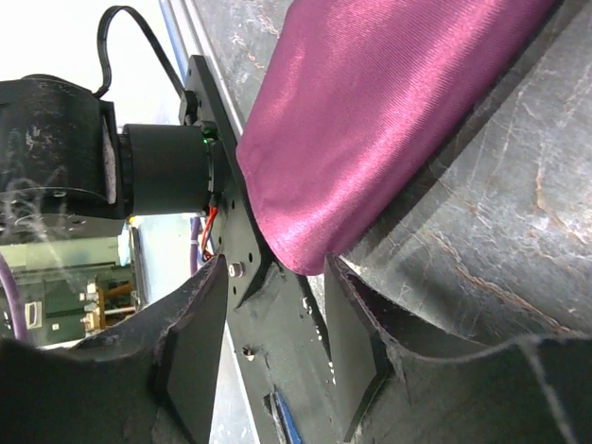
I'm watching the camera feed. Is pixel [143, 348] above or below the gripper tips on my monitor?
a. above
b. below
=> b. below
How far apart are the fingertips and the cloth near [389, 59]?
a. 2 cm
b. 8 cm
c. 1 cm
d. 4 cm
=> b. 8 cm
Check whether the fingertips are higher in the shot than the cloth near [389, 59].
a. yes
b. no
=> b. no
